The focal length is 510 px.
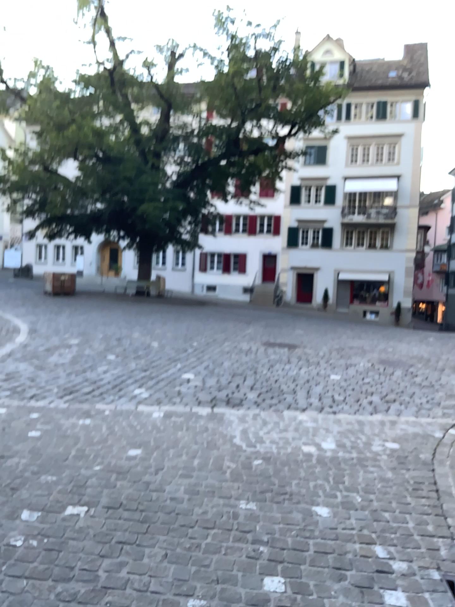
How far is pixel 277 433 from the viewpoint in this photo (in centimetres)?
428

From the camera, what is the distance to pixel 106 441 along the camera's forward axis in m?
3.82

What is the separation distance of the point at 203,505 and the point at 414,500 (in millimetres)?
1331

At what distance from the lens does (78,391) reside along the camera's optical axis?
4.89 metres

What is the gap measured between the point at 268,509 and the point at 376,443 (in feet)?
5.17

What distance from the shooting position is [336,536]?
269 cm

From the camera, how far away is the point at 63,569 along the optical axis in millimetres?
2217

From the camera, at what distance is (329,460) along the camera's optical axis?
148 inches

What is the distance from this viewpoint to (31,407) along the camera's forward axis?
4.32 meters

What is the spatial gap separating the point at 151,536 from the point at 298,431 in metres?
2.08

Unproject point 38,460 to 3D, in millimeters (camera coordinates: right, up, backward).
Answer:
(-1247, -1078, -3373)

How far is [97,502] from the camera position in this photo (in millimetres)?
2850

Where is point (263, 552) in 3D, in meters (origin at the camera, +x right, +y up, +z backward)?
(0.18, -1.24, -2.48)

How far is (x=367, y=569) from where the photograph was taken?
2.41m

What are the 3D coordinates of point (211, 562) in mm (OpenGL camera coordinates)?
(-72, -1219, -2348)
